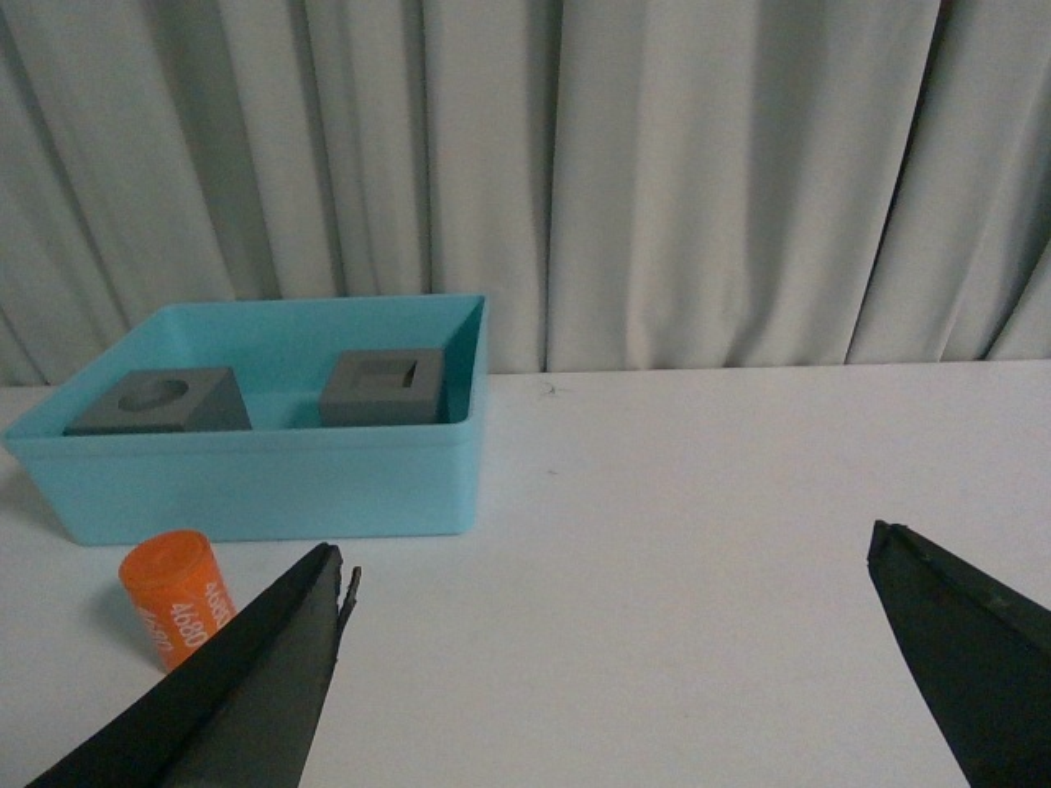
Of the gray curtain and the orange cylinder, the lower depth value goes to the orange cylinder.
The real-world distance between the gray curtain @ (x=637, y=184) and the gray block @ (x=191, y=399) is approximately 16.1 inches.
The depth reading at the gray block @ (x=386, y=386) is 20.2 inches.
